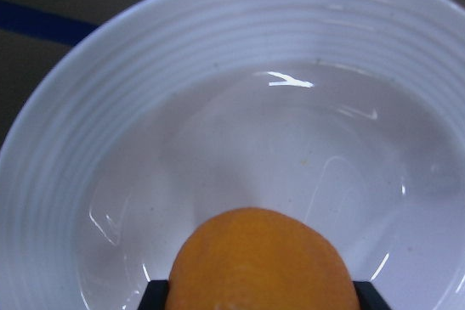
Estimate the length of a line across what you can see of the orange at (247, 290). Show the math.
True size ≈ 6.3 cm
Endpoints: (170, 290), (354, 290)
Apparent size = 354 − 170 = 184 px
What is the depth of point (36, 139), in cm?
12.9
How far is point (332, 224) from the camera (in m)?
0.188
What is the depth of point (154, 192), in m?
0.166
